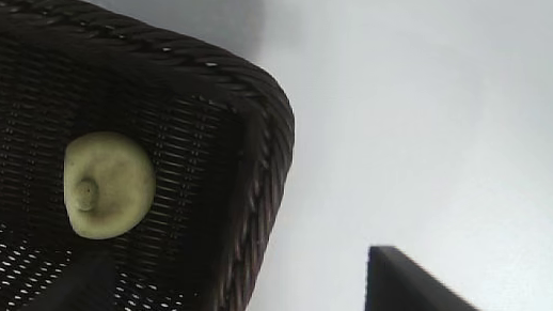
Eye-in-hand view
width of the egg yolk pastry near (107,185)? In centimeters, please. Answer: roughly 5.2 cm
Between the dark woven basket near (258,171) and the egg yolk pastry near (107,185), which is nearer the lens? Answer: The dark woven basket is nearer the lens.
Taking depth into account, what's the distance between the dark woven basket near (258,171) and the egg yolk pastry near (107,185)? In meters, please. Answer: Around 0.126 m, point to point.
